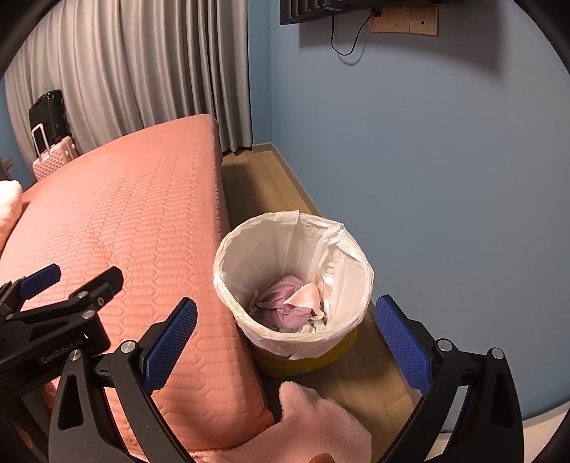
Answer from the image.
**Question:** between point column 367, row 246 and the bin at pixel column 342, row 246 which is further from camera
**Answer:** Point column 367, row 246, by depth.

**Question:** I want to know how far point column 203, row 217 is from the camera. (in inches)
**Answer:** Estimated at 17.6 inches.

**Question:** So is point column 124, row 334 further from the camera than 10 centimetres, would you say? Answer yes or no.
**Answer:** yes

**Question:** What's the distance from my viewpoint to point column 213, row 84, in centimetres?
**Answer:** Approximately 127.9 centimetres.

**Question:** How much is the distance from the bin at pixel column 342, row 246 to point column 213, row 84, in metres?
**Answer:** Estimated: 1.582 metres.

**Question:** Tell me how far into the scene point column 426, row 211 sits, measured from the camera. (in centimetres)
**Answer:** Maybe 46.4 centimetres.

